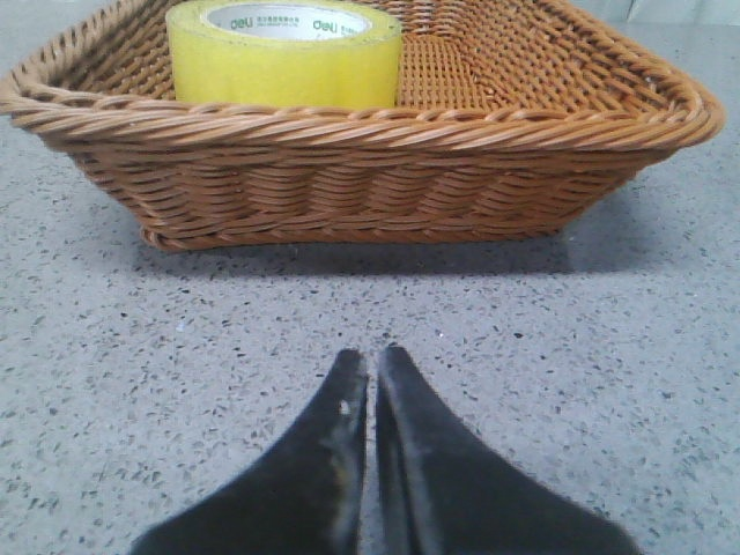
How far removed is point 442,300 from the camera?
207 mm

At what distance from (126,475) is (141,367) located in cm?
3.7

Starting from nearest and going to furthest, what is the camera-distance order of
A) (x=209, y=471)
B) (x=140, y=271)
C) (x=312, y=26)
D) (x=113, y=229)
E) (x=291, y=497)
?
(x=291, y=497) → (x=209, y=471) → (x=140, y=271) → (x=113, y=229) → (x=312, y=26)

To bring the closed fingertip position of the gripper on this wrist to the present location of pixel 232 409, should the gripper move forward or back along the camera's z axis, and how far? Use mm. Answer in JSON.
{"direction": "forward", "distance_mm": 47}

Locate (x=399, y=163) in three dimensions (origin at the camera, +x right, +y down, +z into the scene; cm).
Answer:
(0.9, -2.9, 18.1)

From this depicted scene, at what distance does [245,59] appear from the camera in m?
0.231

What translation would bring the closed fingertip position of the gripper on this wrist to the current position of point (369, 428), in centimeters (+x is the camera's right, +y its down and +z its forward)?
(0.0, 1.4, 3.9)

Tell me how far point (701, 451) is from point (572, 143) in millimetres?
94

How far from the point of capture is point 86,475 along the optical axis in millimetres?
145

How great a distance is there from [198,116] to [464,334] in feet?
0.358

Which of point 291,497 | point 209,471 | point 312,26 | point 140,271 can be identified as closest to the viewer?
point 291,497

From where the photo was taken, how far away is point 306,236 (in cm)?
22.1

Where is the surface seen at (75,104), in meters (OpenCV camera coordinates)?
(-0.086, -0.044, 0.168)

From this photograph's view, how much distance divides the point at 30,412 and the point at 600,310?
185mm

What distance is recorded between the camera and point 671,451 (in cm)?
15.9

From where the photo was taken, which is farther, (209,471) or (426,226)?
(426,226)

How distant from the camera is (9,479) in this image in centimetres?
14.3

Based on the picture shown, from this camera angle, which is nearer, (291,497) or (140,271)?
(291,497)

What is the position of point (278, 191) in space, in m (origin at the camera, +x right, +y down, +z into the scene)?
(-0.032, -0.022, 0.194)

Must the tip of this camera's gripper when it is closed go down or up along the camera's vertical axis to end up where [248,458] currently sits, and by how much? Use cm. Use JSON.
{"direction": "down", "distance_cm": 2.1}

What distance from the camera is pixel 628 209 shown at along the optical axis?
10.53 inches

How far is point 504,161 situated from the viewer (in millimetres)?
185

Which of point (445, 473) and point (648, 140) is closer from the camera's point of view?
point (445, 473)

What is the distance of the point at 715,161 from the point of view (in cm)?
31.8

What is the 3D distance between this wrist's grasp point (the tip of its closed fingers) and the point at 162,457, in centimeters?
6.7

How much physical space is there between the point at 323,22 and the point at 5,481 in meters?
0.244
